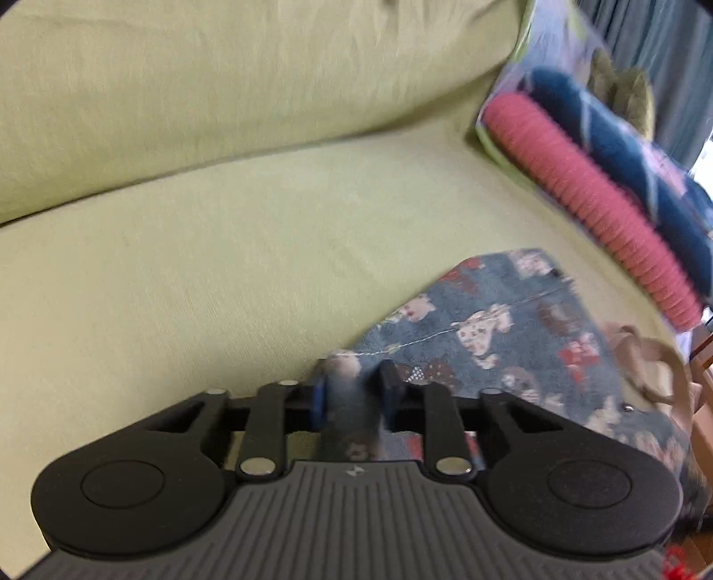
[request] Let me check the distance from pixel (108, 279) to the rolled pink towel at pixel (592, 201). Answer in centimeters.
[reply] Approximately 57.2 centimeters.
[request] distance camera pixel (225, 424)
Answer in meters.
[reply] Pixel (225, 424) sits about 0.085 meters away.
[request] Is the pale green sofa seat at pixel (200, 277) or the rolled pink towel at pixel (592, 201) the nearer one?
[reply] Closer: the pale green sofa seat
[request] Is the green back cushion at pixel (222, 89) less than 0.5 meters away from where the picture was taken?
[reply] Yes.
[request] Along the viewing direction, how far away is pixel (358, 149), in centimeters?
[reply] It's roughly 36.2 centimeters from the lens.
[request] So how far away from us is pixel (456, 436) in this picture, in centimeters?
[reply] About 7.3 centimeters from the camera.
